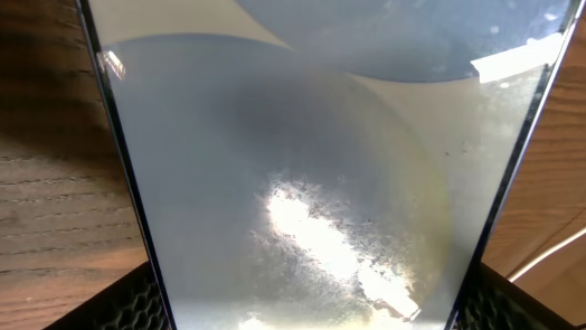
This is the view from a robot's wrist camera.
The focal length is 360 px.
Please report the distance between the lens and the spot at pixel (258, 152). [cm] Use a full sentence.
The distance from the camera to the spot at pixel (258, 152) is 6.5 cm.
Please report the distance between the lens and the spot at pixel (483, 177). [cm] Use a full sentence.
The distance from the camera to the spot at pixel (483, 177) is 6.8 cm.
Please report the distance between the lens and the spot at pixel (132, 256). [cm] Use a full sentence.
The distance from the camera to the spot at pixel (132, 256) is 11.6 cm.
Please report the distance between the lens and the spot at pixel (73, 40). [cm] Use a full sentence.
The distance from the camera to the spot at pixel (73, 40) is 6.7 cm.
